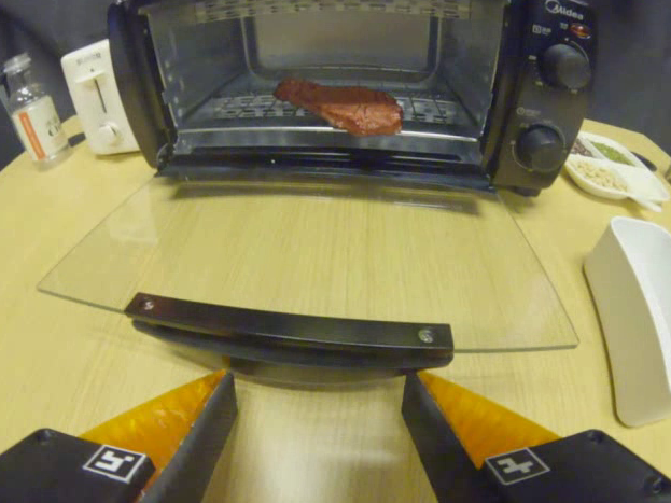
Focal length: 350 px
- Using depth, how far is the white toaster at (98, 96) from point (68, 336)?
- 28.5 centimeters
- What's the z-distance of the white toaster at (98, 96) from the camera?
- 26.6 centimeters
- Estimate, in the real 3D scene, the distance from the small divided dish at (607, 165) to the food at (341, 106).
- 31.4 centimeters
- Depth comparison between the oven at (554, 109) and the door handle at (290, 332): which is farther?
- The oven
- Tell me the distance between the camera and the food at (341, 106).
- 23.2 centimeters
